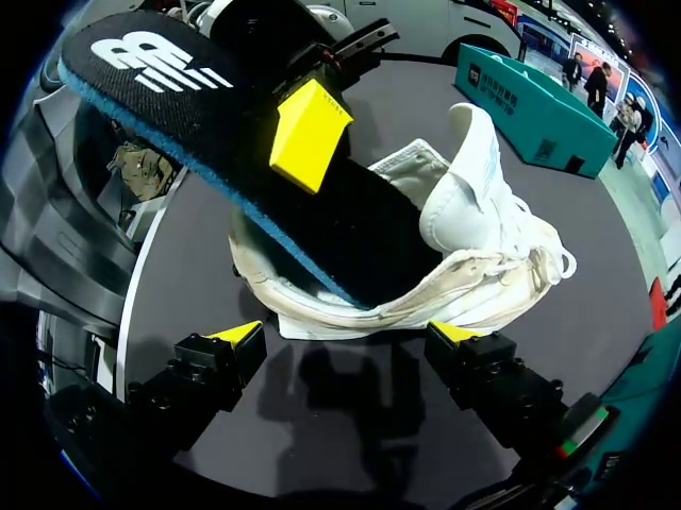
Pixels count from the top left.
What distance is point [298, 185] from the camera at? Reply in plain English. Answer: Point [298, 185] is at a depth of 72 millimeters.
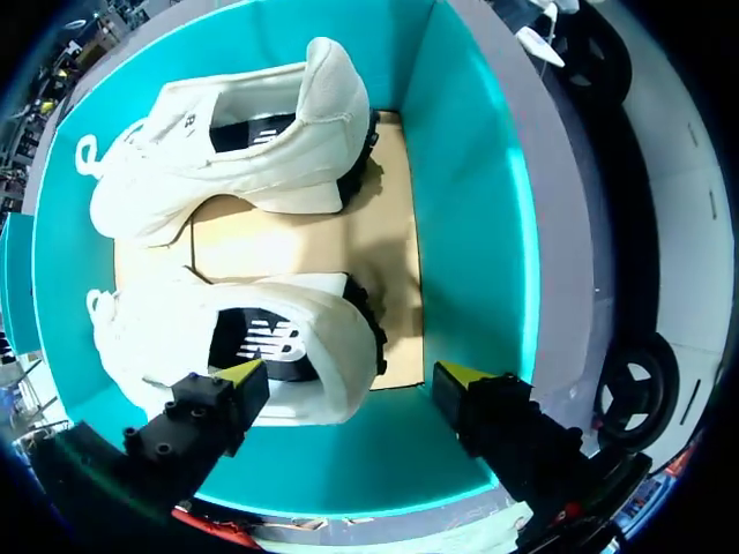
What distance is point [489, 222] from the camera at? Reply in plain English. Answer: Point [489, 222] is at a depth of 100 millimeters.
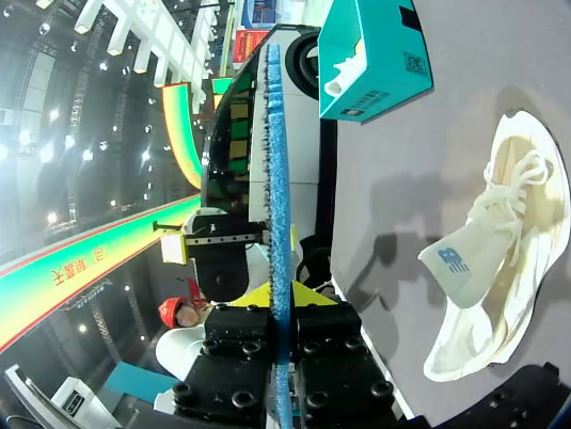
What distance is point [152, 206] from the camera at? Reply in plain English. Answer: Point [152, 206] is at a depth of 5981 millimeters.
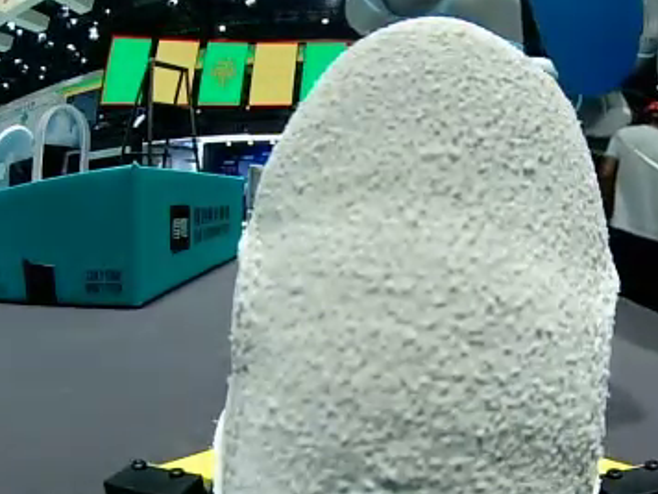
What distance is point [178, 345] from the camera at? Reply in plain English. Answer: Point [178, 345] is at a depth of 274 millimeters.
